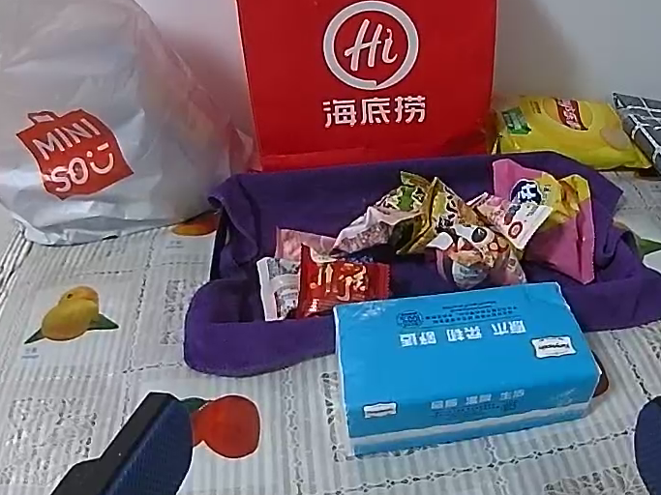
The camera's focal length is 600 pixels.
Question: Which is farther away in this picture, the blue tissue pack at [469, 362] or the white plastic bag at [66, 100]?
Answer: white plastic bag

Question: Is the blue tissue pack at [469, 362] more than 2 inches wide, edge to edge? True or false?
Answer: True

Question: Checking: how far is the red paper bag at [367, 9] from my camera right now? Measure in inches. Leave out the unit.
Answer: 19.2

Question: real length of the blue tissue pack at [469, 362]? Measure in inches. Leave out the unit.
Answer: 6.0

